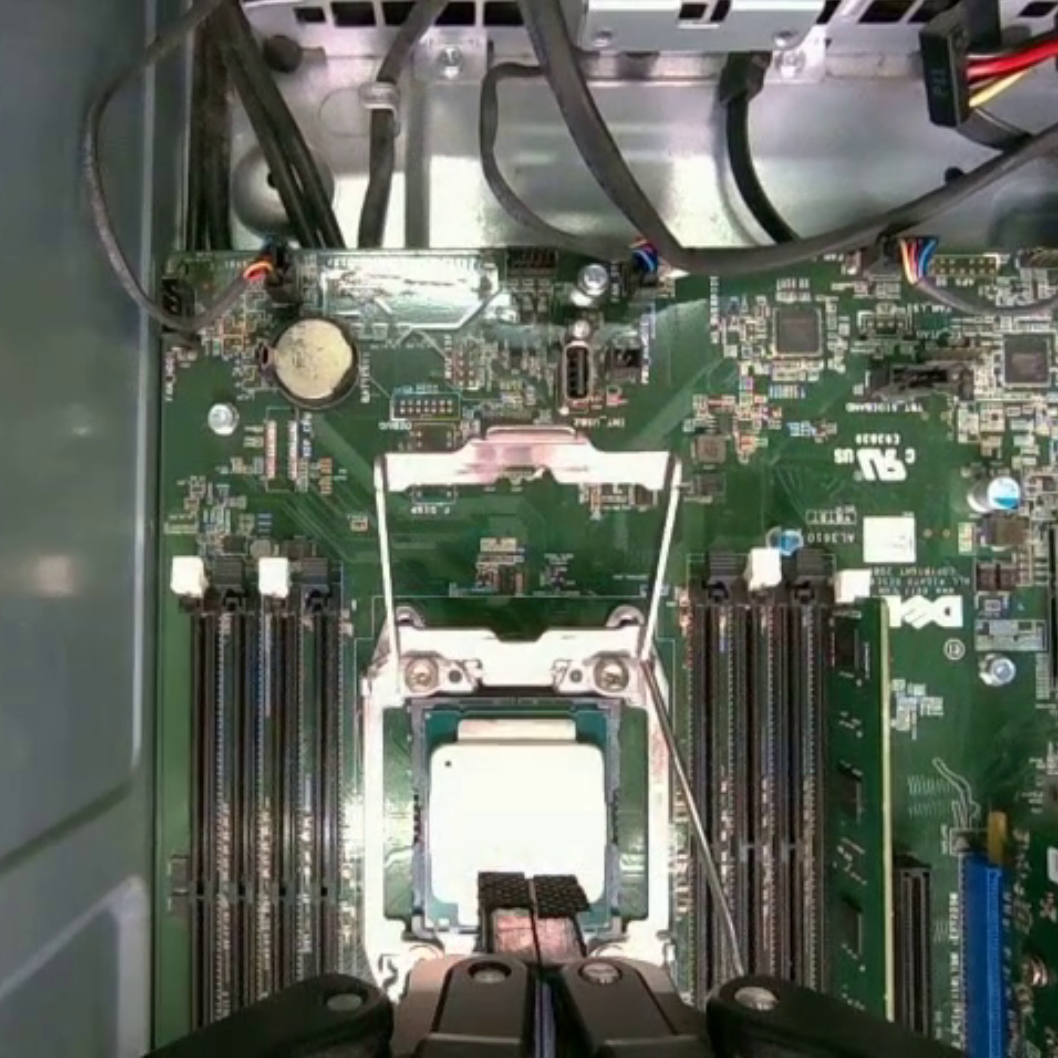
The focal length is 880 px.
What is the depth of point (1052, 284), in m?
0.22
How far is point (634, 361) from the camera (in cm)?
21.8
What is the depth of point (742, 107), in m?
0.23
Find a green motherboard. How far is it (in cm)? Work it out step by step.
Position in the image: (795, 483)
Opposite edges: (160, 642), (1056, 654)
Span in the image = sqrt((1056 - 160)**2 + (654 - 642)**2) = 896 px
Real span ~ 22.6 cm
Distance = focal length * real span / span in the image = 880 * 22.6 / 896 = 22.2 cm
